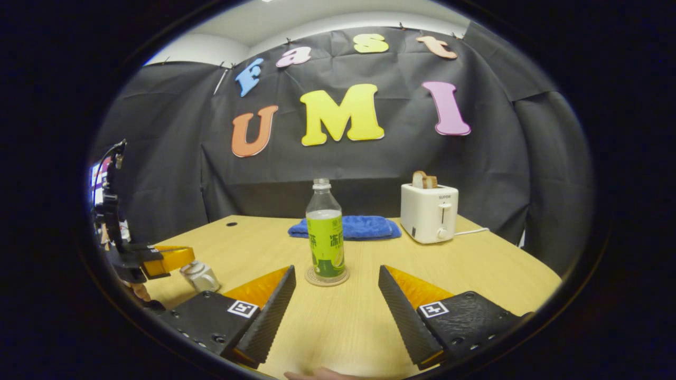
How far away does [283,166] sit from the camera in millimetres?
725

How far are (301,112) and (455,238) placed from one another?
2.724 feet

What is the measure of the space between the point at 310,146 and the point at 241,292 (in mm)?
678

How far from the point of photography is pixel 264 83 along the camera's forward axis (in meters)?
0.738

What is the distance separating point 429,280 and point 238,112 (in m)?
1.243

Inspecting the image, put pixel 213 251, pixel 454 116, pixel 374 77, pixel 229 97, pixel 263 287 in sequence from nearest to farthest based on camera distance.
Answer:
pixel 263 287
pixel 213 251
pixel 454 116
pixel 374 77
pixel 229 97

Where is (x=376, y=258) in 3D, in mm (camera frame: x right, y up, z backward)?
(87, -177, -376)

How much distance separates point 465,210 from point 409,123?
1.550 feet

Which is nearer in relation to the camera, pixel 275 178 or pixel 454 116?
pixel 454 116

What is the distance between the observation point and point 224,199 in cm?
85.6

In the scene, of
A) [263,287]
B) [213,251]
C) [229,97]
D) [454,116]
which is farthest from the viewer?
[229,97]

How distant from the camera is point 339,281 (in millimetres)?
291

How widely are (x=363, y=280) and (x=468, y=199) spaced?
0.587 m

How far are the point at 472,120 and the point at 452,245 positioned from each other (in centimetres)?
58.6

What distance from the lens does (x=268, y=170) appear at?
74.8 cm

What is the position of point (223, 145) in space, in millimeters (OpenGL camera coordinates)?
(-726, 339, -822)

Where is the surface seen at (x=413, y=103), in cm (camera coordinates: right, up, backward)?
(30.4, 43.0, -56.0)

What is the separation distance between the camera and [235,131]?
2.635 ft

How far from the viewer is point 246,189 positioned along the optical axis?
0.791 m

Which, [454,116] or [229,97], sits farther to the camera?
[229,97]

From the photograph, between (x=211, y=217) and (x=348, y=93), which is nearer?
(x=348, y=93)

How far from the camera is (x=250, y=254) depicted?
0.402m

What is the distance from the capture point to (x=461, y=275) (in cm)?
23.9
